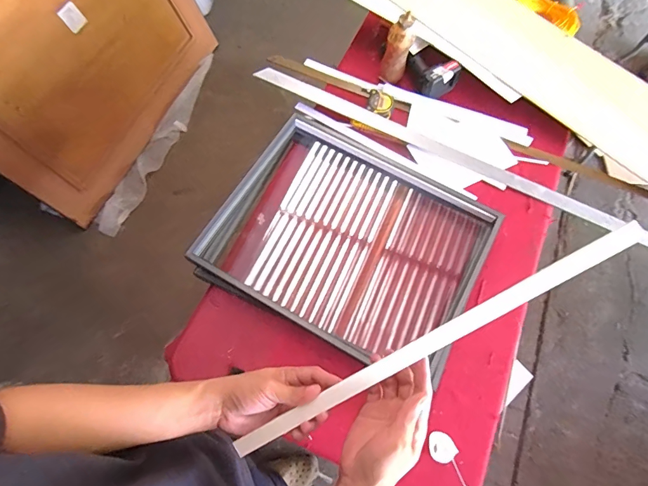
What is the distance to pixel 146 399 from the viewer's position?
1.354 ft

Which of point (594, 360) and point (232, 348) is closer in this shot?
point (232, 348)

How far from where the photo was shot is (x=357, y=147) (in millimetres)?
910

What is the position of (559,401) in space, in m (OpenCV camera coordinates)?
(0.830, 0.560, 1.366)

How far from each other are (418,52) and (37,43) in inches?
48.66

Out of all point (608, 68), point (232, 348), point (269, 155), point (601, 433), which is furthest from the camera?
point (601, 433)

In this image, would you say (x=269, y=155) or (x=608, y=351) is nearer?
(x=269, y=155)

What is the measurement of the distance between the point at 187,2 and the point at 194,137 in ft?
1.886

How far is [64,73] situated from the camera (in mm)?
1365

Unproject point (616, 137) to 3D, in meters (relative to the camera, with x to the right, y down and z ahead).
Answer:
(0.799, -0.286, 1.080)

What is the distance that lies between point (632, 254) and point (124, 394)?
1896 mm

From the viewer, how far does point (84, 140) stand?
55.63 inches

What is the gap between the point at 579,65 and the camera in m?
1.018

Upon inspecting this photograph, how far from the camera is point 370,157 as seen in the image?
35.37 inches

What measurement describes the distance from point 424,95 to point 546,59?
1.197 feet

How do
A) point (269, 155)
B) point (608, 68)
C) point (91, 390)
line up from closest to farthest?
point (91, 390) < point (269, 155) < point (608, 68)

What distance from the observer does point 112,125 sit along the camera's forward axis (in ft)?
4.865

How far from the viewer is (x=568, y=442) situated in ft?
4.317

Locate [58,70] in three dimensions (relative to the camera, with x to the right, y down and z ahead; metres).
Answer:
(-0.922, -0.599, 1.350)

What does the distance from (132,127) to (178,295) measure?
701mm

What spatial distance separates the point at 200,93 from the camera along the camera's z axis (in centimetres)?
185.3

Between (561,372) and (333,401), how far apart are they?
1.346 m

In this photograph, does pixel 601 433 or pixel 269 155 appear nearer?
pixel 269 155
